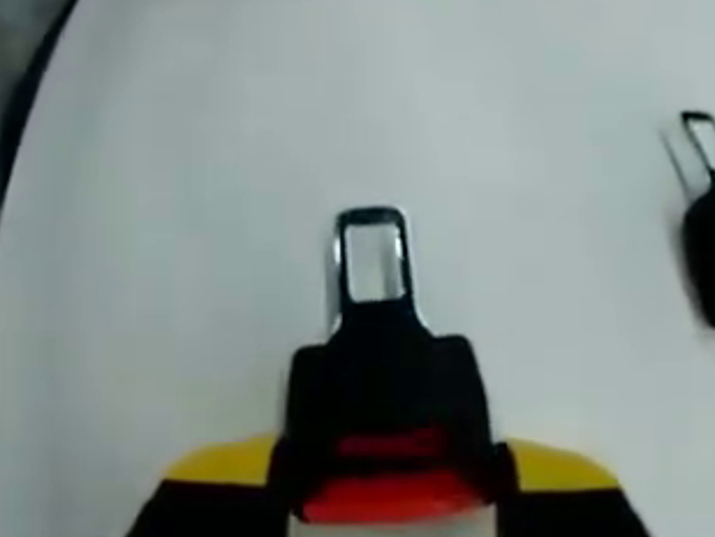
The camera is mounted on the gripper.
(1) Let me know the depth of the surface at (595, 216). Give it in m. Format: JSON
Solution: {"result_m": 0.159}
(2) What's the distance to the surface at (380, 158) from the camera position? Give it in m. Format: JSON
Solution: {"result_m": 0.171}
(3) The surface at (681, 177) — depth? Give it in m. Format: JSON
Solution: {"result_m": 0.164}
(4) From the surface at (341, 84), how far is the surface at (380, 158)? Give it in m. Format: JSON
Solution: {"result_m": 0.040}
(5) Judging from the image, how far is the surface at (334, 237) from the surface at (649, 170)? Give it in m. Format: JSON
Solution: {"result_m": 0.125}
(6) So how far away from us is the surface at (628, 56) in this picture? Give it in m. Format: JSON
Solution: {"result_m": 0.191}
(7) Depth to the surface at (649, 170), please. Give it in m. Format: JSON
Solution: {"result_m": 0.165}
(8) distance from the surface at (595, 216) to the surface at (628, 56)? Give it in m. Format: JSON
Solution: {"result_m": 0.097}
